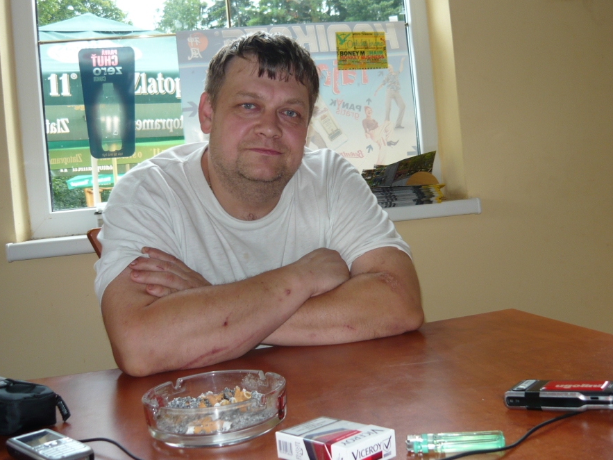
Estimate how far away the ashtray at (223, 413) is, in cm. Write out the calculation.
Edge pixels: (145, 415), (286, 398)
True size ≈ 15.0 cm
Size in the image = √((286 − 145)² + (415 − 398)²) = 142 px
Focal length ≈ 680 px
Depth = focal length × true size / size in the image = 680 × 15.0 / 142 = 71.8 cm
